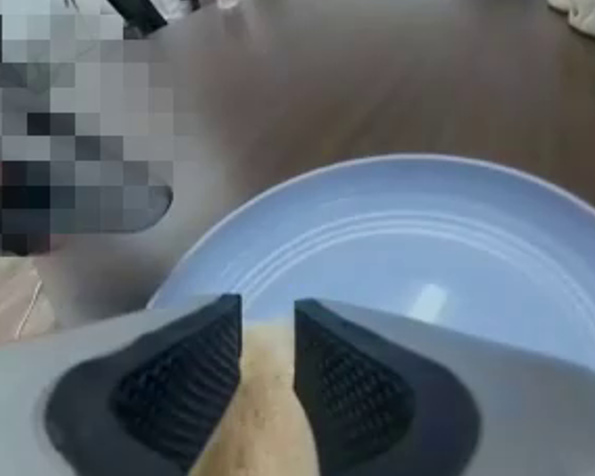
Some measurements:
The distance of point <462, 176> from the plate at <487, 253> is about 47 mm.
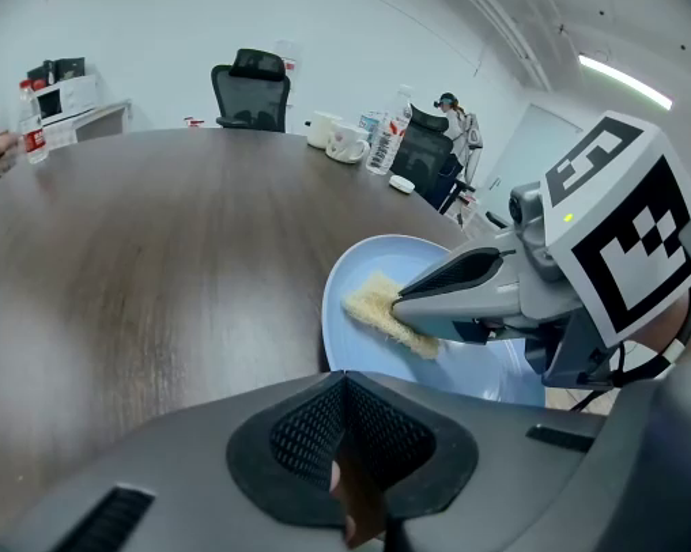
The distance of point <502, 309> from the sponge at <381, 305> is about 95 mm.
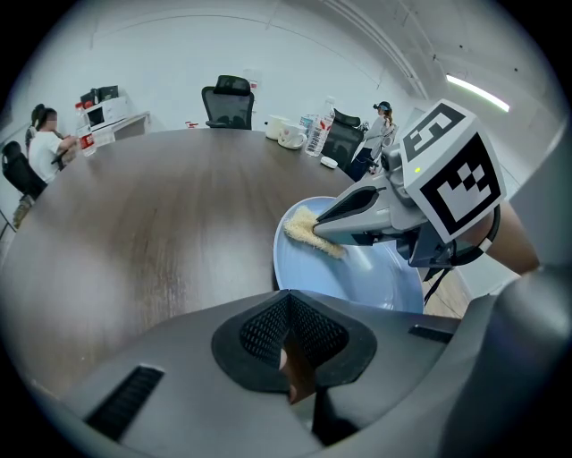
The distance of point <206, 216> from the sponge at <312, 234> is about 160 mm.
